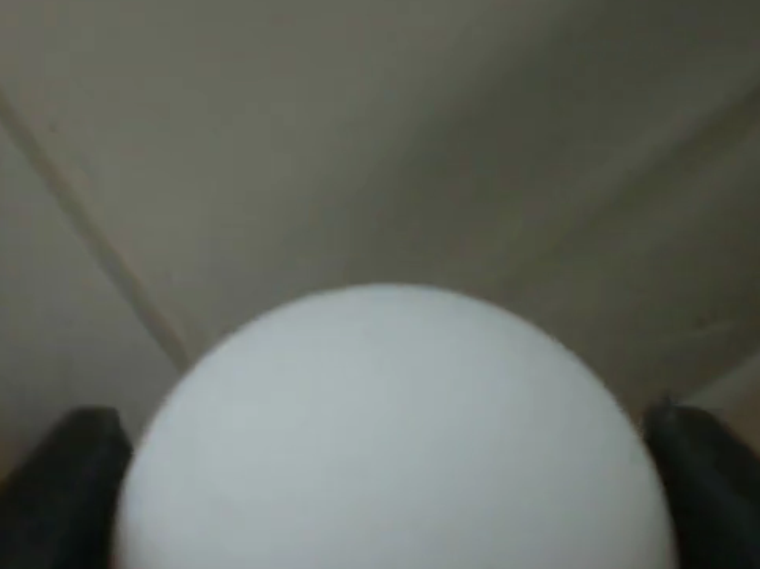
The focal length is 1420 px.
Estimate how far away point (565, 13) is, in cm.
21.4
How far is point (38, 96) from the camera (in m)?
0.220
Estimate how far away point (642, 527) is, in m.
0.099
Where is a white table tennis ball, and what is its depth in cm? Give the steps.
Location: (398, 535)
Edge pixels: (123, 495), (661, 495)
Apparent size = 661 − 123 = 538 px
Physical size ≈ 3.8 cm
Depth = focal length × physical size / apparent size = 1420 × 3.8 / 538 = 10.0 cm
